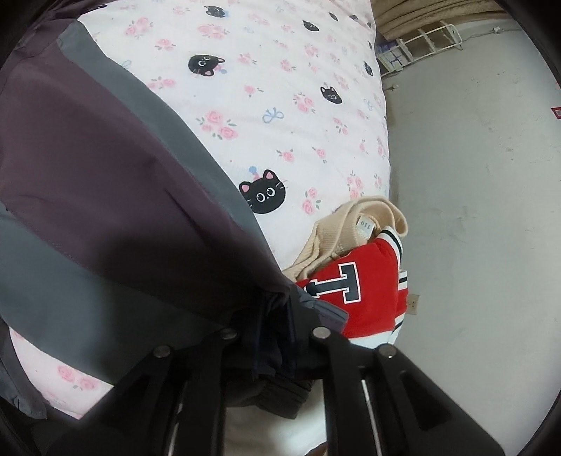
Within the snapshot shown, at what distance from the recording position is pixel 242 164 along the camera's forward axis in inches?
5.31

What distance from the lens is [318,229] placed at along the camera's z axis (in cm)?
15.5

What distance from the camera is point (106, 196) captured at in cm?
8.4

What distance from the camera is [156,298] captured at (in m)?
0.102

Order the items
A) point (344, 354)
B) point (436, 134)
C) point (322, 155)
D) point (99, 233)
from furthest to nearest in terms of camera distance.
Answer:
point (436, 134)
point (322, 155)
point (99, 233)
point (344, 354)

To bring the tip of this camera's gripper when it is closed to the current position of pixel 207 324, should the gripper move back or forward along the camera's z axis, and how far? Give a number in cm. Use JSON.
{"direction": "back", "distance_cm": 2.0}

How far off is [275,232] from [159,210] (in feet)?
0.236

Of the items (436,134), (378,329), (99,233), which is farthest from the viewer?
(436,134)

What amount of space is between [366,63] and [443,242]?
2.697ft

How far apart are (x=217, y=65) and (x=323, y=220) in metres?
0.159

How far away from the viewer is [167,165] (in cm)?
8.9

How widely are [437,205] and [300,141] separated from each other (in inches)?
39.16

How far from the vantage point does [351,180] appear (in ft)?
0.629

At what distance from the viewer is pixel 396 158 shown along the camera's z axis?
3.582 feet

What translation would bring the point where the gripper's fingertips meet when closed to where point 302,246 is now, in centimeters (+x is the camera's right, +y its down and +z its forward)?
(1.8, -2.8, 1.8)

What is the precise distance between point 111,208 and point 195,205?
0.047m

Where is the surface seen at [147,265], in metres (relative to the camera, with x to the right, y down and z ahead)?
(-0.066, 0.016, 0.097)

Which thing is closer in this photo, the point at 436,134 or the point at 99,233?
the point at 99,233

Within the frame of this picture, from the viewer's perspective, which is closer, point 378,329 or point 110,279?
point 110,279

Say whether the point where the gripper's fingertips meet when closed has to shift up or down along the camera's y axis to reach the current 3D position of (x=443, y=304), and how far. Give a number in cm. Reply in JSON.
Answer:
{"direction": "down", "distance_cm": 25.1}

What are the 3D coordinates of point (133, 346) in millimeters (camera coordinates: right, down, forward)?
(-77, 61, 87)

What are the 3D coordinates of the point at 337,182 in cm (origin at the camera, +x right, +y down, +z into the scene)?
(5.6, -4.6, 18.0)

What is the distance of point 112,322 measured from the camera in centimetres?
8.3

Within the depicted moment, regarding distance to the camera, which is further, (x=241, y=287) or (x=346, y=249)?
(x=346, y=249)

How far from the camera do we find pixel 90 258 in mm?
82

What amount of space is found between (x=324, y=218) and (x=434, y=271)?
888 millimetres

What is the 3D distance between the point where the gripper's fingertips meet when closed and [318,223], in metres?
0.062
